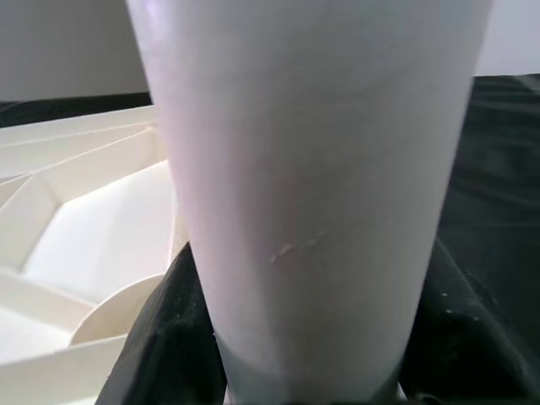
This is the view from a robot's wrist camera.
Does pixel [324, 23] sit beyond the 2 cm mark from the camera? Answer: Yes.
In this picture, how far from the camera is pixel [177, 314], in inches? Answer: 2.4 in.
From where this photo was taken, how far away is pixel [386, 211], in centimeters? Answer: 5.5 cm.
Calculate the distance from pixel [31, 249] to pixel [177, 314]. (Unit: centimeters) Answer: 24.3 cm.
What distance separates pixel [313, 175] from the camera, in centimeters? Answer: 5.0 cm.
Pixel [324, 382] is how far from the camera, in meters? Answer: 0.056 m.
